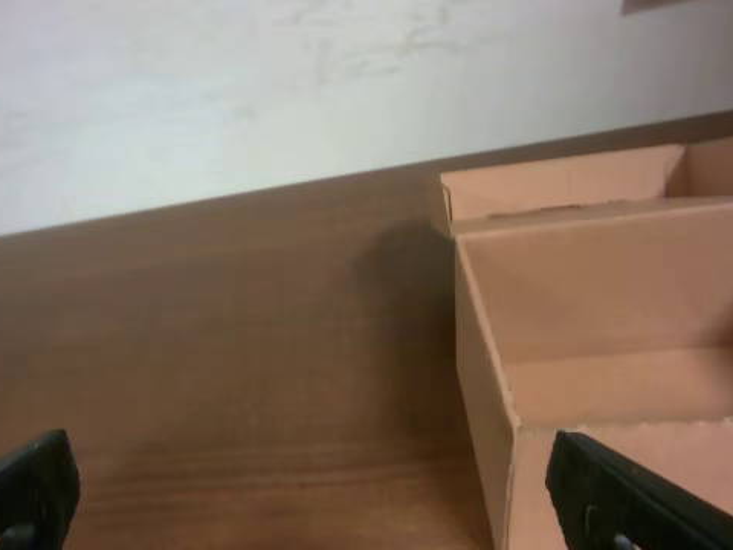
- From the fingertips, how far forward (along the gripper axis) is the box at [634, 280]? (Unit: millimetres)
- approx. 187 millimetres
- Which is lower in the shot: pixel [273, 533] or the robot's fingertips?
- pixel [273, 533]
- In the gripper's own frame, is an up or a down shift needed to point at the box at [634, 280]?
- down
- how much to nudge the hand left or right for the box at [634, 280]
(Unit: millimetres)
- 183 millimetres to the right
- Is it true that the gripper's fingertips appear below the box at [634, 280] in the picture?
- yes
